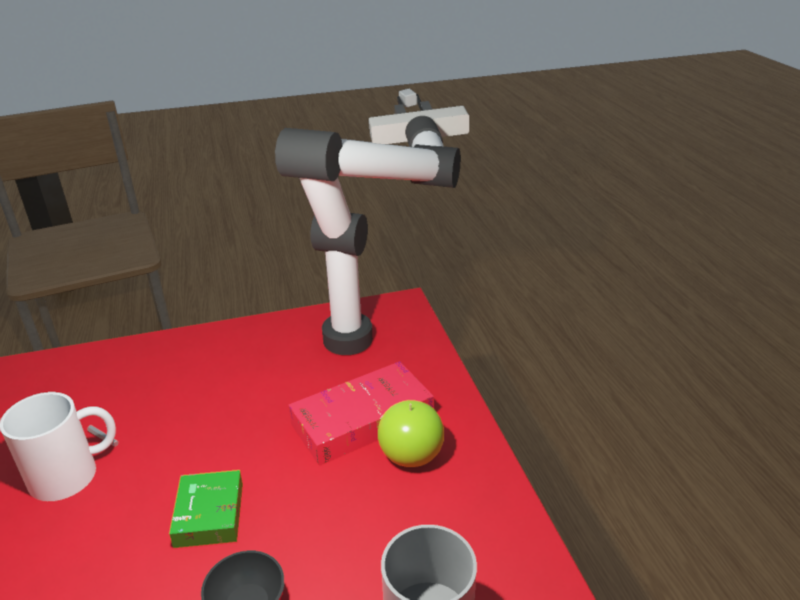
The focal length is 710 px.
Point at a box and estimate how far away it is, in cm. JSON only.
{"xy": [353, 411], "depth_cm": 93.7}
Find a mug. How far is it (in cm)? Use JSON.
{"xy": [54, 451], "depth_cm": 83.3}
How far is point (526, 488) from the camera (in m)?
0.869
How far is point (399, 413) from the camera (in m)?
0.875
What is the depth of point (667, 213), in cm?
340.2
